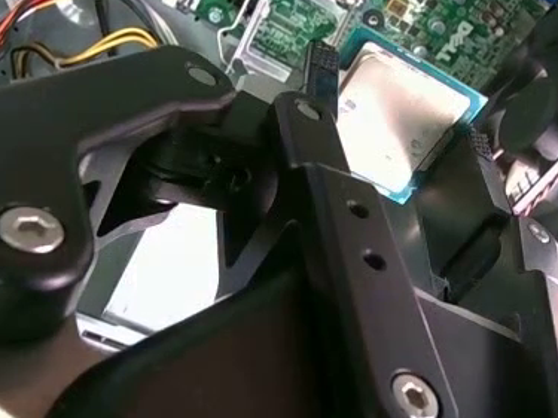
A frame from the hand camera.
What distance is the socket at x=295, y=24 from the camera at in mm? 333 mm
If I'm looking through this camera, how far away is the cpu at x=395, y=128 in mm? 151 mm
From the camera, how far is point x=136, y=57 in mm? 108 mm
